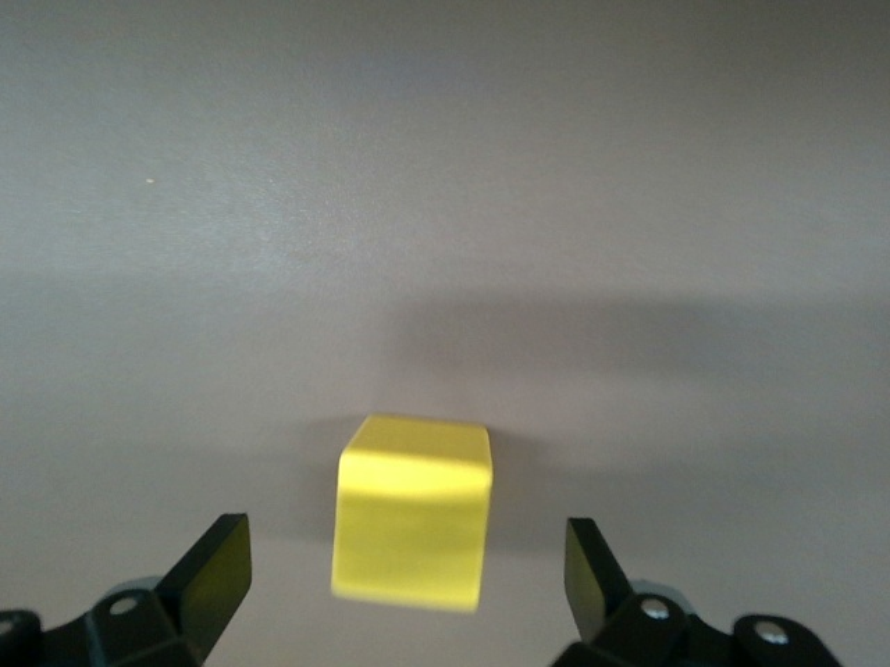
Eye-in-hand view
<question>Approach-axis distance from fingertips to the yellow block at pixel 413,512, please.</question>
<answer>Around 0.5 cm</answer>
